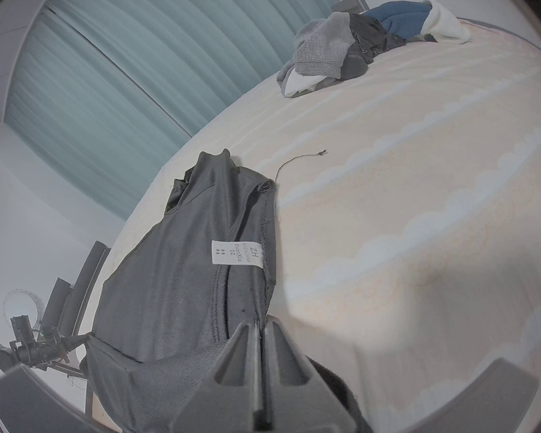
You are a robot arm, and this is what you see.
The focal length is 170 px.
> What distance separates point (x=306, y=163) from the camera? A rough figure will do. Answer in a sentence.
In this image, the depth of point (x=306, y=163) is roughly 16 centimeters.
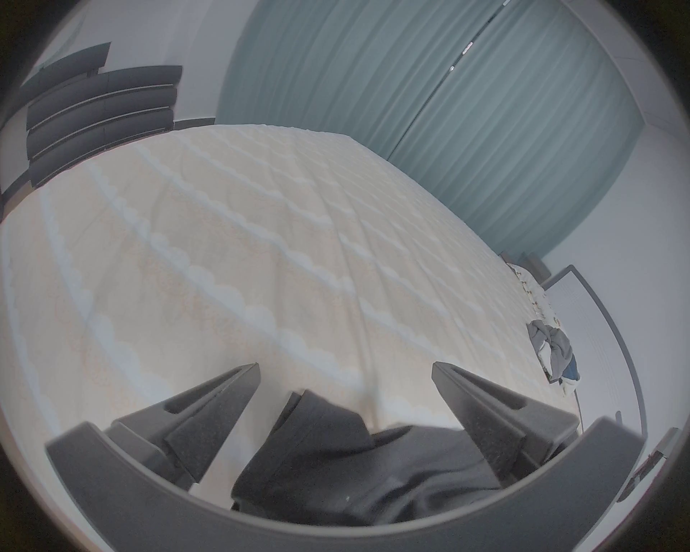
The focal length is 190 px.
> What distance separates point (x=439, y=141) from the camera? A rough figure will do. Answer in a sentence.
In this image, the depth of point (x=439, y=141) is roughly 104 centimeters.
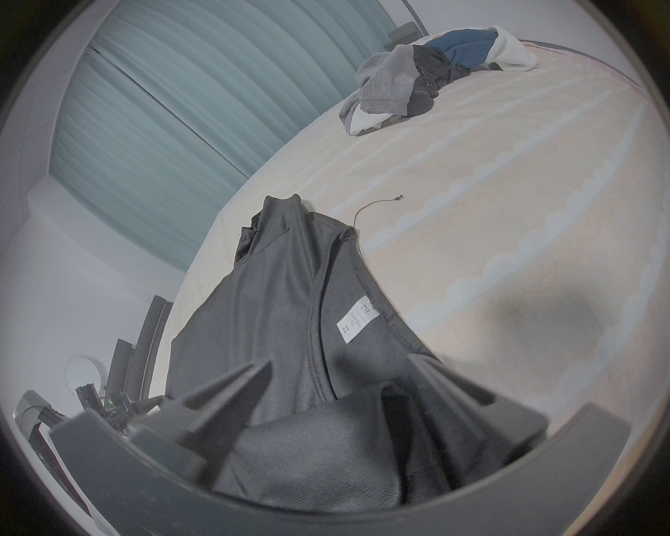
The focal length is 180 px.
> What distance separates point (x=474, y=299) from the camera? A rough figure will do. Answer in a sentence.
In this image, the depth of point (x=474, y=299) is roughly 9 centimeters.
